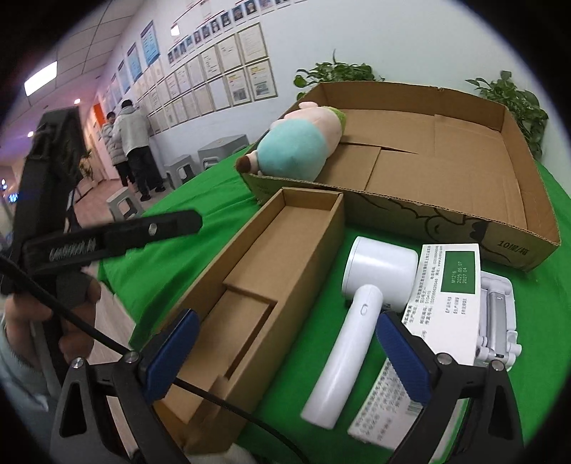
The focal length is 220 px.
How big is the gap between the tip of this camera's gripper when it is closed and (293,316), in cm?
3.9

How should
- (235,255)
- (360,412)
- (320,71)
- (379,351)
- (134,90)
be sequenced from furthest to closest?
(134,90) → (320,71) → (235,255) → (379,351) → (360,412)

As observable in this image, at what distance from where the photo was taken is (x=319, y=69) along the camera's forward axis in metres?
0.887

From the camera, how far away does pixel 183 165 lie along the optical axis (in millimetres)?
2107

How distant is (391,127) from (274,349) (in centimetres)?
43.5

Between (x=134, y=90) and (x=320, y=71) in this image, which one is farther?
(x=134, y=90)

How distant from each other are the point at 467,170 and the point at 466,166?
0.46 inches

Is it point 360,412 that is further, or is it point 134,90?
point 134,90

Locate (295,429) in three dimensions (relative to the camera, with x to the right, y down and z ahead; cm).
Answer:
(0.6, 13.6, 11.8)

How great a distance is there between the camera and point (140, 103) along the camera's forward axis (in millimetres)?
2171

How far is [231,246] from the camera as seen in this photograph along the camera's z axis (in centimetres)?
20.4

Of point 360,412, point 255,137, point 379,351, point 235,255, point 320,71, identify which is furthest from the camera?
point 255,137

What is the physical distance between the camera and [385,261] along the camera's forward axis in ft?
0.509

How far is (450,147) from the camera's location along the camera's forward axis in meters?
0.277

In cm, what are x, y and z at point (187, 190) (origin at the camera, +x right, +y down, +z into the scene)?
(-25.3, -14.0, 50.1)

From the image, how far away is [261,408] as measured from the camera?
0.135 meters

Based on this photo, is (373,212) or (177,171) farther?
(177,171)

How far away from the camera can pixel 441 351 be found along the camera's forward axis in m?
0.100

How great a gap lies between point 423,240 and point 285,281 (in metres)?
0.170

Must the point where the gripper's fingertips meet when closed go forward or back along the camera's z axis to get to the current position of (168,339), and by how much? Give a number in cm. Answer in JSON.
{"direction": "back", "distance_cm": 5.1}

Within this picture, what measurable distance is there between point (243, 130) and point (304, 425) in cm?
196.5

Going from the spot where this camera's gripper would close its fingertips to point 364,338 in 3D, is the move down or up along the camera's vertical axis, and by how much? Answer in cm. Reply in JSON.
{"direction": "down", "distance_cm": 2.7}

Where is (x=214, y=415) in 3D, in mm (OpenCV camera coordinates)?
(-44, 103, 97)

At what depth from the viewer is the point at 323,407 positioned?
106 millimetres

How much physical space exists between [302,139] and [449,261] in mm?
237

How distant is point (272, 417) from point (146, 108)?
11.680 ft

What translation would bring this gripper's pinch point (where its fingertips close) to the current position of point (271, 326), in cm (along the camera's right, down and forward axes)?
(-1.1, 1.6, 0.5)
